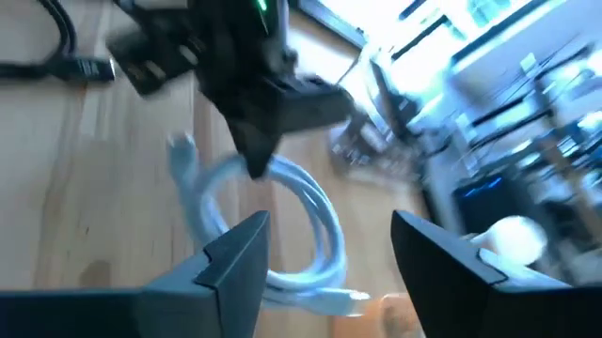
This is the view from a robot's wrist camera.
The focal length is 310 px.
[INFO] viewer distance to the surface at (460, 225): 2.8 m
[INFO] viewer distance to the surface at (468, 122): 3.7 m
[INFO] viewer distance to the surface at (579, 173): 2.5 m
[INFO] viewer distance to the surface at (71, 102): 0.2 m
